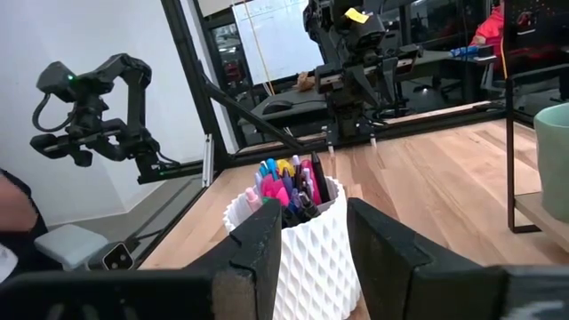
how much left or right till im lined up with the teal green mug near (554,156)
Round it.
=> 0.22 m to the right.
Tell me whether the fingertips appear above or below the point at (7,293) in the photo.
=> Above.
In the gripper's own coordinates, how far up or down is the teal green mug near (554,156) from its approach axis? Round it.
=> 0.03 m down.
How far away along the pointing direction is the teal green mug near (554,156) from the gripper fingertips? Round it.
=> Roughly 0.14 m.
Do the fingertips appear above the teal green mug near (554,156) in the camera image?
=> No.
